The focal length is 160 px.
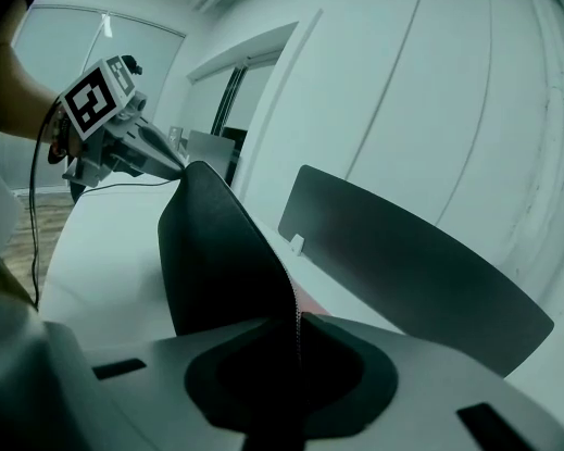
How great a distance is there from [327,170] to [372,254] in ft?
1.08

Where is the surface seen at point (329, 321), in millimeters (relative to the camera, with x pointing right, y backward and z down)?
(29, -89, 59)

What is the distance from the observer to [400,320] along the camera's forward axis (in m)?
0.30

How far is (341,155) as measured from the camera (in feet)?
1.66

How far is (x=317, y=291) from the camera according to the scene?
37.2 cm

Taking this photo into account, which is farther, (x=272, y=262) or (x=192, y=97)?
(x=192, y=97)

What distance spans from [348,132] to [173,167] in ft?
1.70

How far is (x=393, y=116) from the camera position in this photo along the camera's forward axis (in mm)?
383

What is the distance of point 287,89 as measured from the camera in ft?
2.06

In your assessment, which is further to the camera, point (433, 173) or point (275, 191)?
point (275, 191)

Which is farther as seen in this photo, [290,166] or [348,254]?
[290,166]

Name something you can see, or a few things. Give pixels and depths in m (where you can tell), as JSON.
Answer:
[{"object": "mat", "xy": [216, 258]}, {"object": "divider panel", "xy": [413, 266], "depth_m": 0.284}]

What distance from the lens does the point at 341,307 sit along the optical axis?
0.34m

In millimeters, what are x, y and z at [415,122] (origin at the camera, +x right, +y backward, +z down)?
(380, -345, -308)

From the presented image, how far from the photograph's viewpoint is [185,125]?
182.8 cm

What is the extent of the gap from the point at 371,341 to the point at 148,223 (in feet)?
1.65

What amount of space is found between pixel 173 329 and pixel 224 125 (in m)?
1.53

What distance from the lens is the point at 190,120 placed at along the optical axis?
1711 mm
